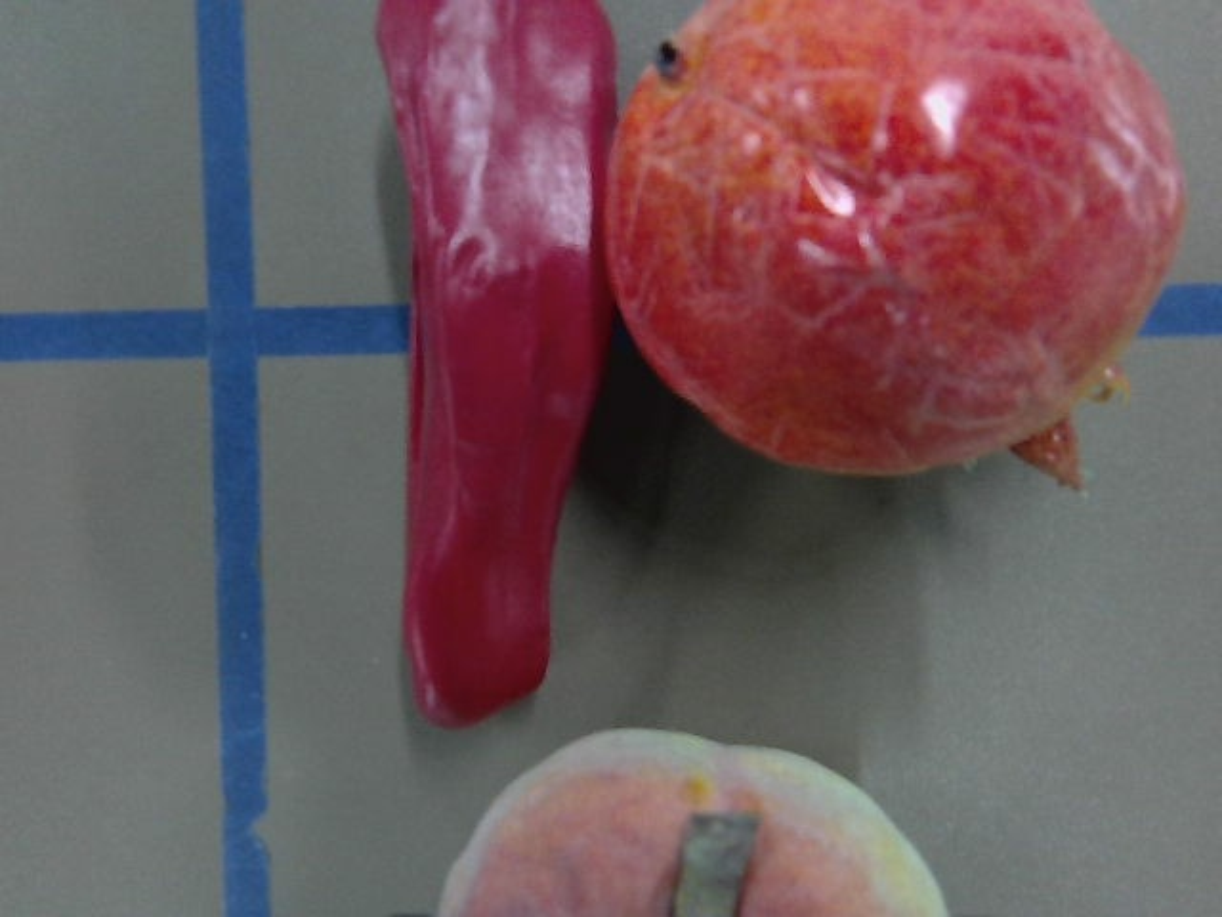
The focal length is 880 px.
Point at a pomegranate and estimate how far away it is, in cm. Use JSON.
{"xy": [898, 214], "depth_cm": 9.7}
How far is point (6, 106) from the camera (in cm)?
18.2
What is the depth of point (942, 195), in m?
0.096
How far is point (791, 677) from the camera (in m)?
0.177
